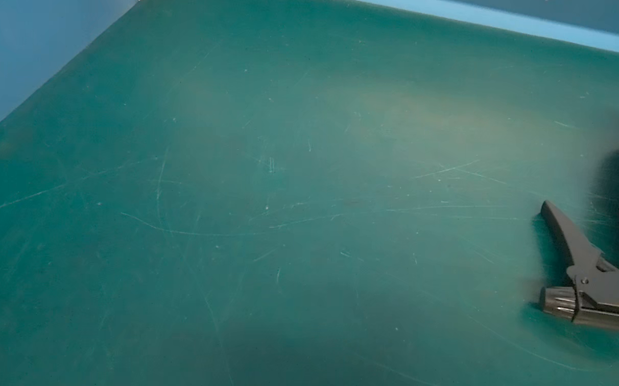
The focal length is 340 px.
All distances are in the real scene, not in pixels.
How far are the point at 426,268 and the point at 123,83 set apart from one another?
0.819 ft

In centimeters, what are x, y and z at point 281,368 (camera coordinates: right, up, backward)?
(-1.1, -7.4, -15.4)

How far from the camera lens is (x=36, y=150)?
243 mm

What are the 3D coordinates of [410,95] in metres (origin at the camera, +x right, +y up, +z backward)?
(0.084, 0.073, -0.274)

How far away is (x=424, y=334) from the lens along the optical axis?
15.9cm

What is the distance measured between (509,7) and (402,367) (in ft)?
1.13

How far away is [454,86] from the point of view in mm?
280

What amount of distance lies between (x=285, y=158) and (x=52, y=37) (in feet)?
0.77

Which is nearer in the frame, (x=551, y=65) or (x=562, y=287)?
(x=562, y=287)

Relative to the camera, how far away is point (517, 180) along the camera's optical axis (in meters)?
0.22

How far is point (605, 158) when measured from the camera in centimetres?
22.7

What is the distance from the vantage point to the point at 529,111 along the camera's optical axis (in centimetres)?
26.0

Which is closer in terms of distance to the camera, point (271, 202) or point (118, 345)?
point (118, 345)

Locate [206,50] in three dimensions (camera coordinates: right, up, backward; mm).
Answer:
(-81, 109, -312)

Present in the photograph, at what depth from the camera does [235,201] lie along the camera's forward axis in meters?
0.21

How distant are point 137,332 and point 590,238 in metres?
0.26

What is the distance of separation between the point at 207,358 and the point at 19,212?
0.13m

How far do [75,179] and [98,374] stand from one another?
114mm

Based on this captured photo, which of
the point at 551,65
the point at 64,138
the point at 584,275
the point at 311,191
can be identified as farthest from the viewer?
the point at 551,65

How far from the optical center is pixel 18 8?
0.32m

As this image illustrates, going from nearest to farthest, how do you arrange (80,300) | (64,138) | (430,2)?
(80,300), (64,138), (430,2)

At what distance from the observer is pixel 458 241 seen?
0.19 meters

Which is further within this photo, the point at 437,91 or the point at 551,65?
the point at 551,65
